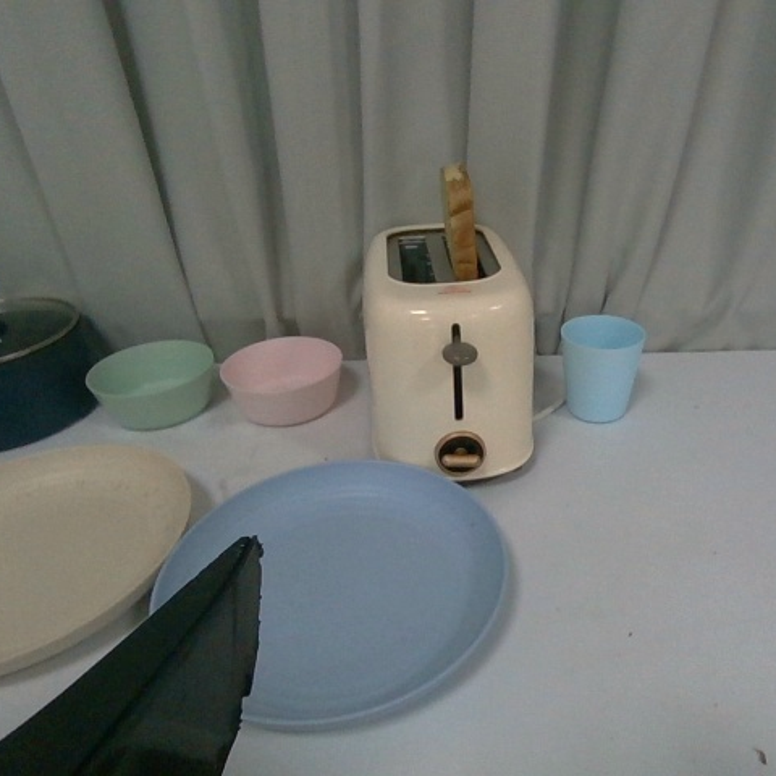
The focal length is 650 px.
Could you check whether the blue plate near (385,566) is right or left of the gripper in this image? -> left
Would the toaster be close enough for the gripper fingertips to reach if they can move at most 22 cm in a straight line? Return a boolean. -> False
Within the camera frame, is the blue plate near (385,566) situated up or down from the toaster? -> down
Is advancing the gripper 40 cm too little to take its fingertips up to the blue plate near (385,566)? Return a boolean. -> False
